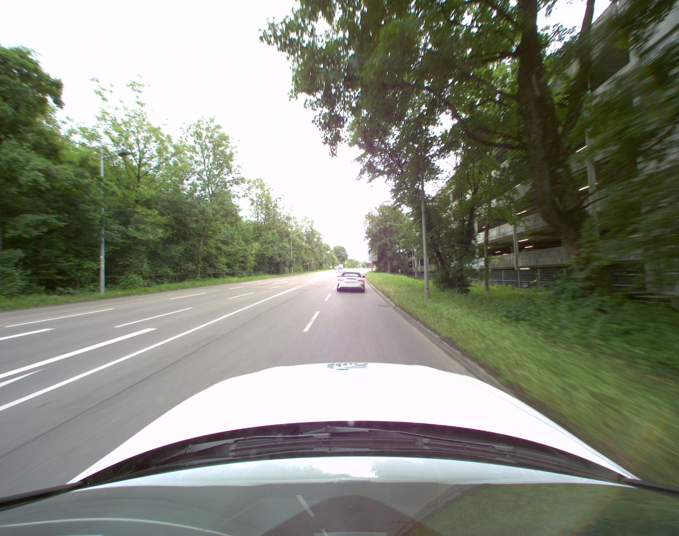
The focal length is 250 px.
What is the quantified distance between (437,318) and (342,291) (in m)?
10.7

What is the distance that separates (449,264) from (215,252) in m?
22.0

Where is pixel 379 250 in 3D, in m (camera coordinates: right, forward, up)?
(6.71, 48.11, 2.96)

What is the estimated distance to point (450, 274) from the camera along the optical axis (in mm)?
14219

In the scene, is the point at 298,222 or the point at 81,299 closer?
the point at 81,299

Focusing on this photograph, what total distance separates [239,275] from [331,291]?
20.2m

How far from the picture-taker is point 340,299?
42.6ft

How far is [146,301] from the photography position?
40.6 feet

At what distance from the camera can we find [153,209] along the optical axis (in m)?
16.1

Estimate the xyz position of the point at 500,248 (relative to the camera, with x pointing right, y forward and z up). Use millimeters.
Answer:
(21728, 35395, 2508)

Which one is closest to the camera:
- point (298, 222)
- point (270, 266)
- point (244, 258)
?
point (244, 258)

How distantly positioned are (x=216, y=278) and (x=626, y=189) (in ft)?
98.9

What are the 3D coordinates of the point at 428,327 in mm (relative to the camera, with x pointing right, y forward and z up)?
(2084, 6266, -1480)

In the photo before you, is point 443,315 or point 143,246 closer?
point 443,315

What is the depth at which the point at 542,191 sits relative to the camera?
20.5 ft

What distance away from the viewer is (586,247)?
4177mm

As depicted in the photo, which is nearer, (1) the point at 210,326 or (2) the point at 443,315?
(2) the point at 443,315

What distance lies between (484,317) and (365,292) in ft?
36.1

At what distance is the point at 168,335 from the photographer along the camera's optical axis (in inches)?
233

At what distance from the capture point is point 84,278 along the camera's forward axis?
44.6 ft

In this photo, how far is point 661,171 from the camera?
3.32 m

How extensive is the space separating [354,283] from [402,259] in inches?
1854

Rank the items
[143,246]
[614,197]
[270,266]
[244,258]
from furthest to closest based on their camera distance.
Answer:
[270,266] > [244,258] > [143,246] > [614,197]
